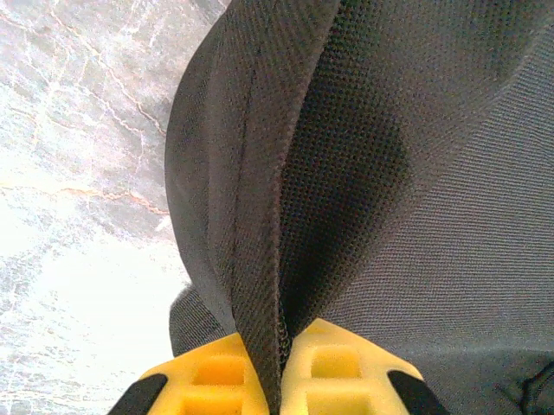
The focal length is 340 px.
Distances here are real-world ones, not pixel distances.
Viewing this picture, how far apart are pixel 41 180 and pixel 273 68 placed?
0.141 m

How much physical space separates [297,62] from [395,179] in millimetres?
38

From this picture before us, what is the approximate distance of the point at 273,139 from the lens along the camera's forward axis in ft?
0.221

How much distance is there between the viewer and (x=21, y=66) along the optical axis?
0.480 ft

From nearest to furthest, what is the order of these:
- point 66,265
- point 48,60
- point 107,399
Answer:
1. point 48,60
2. point 66,265
3. point 107,399

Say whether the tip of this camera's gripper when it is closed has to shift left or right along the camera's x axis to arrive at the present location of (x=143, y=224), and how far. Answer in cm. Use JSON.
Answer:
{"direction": "left", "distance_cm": 6.9}

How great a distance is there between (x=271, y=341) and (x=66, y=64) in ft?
0.508

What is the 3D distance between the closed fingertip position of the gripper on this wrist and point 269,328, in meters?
0.029

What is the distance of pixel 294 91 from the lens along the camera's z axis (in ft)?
0.210

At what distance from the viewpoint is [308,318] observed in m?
0.081

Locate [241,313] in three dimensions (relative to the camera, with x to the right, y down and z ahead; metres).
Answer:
(-0.007, 0.023, 0.074)

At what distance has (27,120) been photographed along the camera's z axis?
5.95 inches

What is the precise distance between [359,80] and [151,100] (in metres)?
0.117

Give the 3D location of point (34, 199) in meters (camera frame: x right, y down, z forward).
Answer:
(-0.112, -0.004, 0.159)

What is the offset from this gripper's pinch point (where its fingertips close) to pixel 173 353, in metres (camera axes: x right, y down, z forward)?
(-0.057, 0.046, 0.096)

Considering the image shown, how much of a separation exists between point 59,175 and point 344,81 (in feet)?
0.468

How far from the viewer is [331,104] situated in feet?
0.269

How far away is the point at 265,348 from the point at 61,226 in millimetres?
142

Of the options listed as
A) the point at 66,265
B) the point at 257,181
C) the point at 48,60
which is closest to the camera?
the point at 257,181

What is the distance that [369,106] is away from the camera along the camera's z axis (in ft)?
0.274

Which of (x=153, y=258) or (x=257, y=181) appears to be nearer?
(x=257, y=181)

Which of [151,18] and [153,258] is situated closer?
[151,18]

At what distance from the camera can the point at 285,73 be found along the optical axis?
2.61 inches

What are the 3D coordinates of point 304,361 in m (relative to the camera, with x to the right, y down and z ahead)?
(0.006, 0.031, 0.068)

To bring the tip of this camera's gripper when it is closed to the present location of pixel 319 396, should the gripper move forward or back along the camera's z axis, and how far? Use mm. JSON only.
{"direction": "back", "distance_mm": 36}

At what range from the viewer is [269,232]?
6.6 centimetres

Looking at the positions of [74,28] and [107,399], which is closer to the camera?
[74,28]
